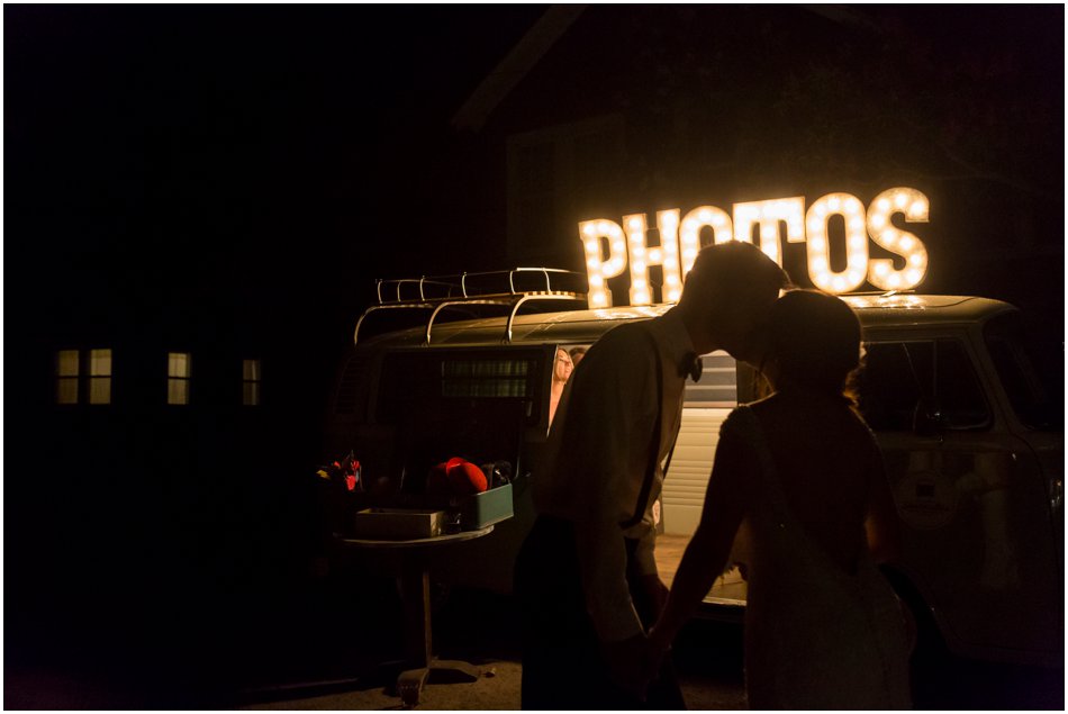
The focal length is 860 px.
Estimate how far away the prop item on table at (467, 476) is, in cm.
558.2
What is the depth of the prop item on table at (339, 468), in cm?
635.9
